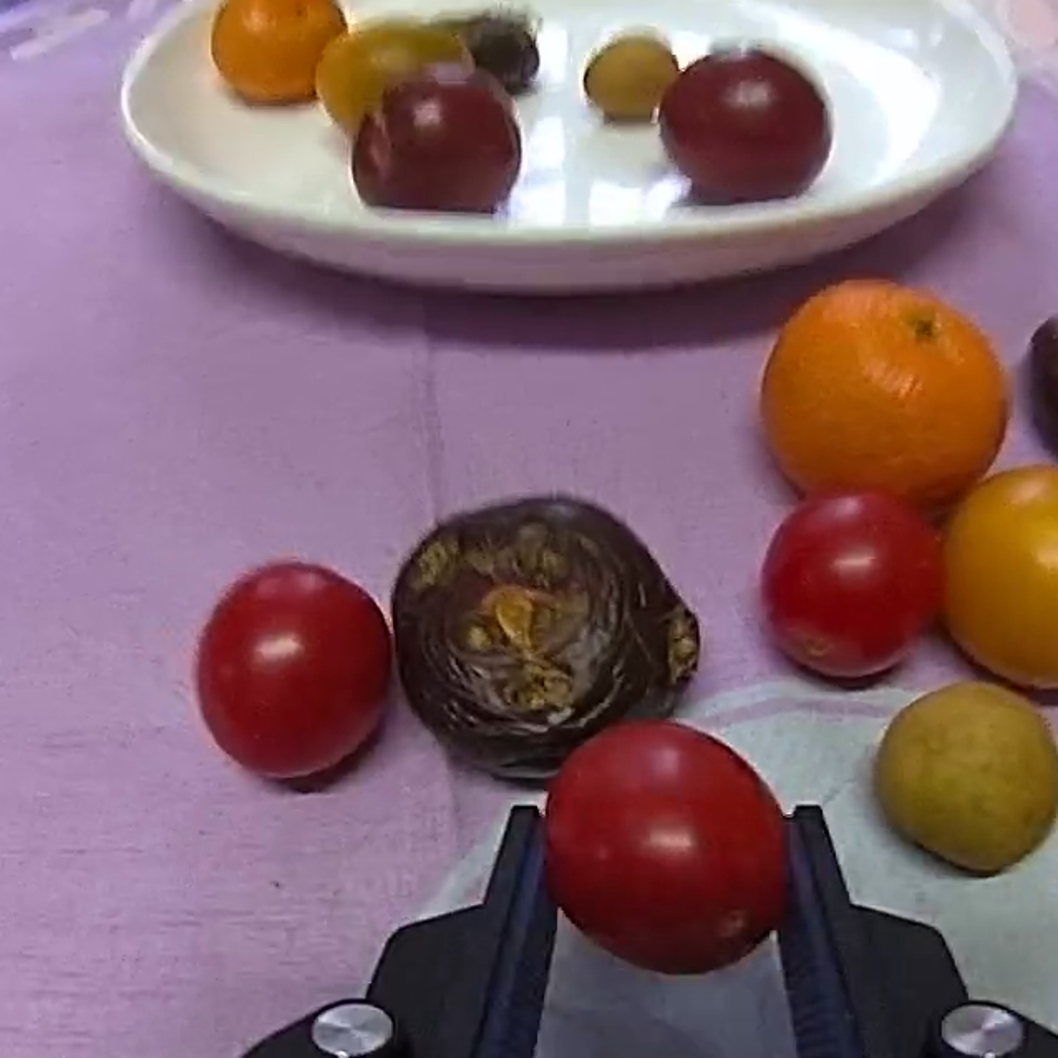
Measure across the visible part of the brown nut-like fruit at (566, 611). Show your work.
Actual size ≈ 4.3 cm
Edges: (406, 697), (658, 562)
Size in pixels = √((658 − 406)² + (697 − 562)²) = 286 px
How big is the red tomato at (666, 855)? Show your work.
Actual size ≈ 2.8 cm
Edges: (666, 723), (666, 972)
Size in pixels = 972 − 723 = 249 px
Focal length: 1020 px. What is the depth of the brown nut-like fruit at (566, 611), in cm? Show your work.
Distance = focal length × actual size ÷ size in pixels = 1020 × 4.3 ÷ 286 = 15.3 cm
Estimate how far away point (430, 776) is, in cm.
15.5
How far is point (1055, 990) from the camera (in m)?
0.137
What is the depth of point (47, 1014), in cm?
12.4
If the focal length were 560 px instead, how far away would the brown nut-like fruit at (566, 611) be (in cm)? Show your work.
Distance = focal length × actual size ÷ size in pixels = 560 × 4.3 ÷ 286 = 8.4 cm
